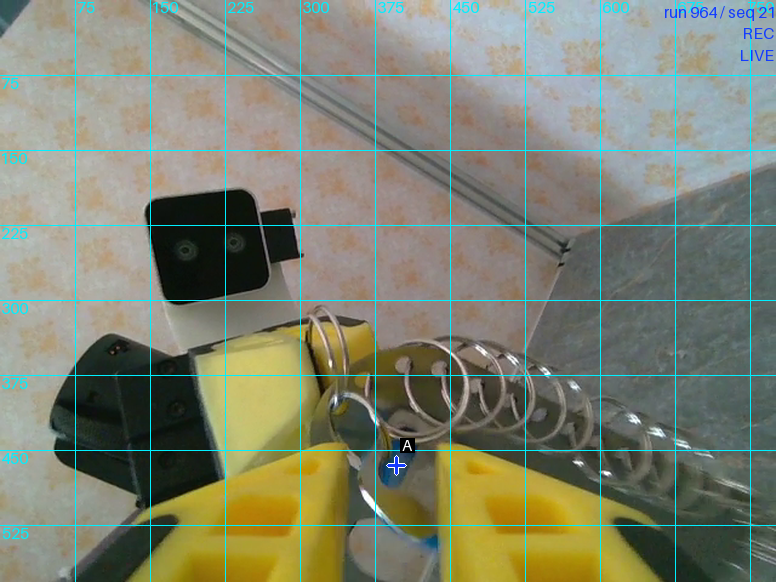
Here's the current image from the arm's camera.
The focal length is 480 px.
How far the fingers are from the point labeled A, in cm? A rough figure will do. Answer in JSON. {"value_cm": 1}
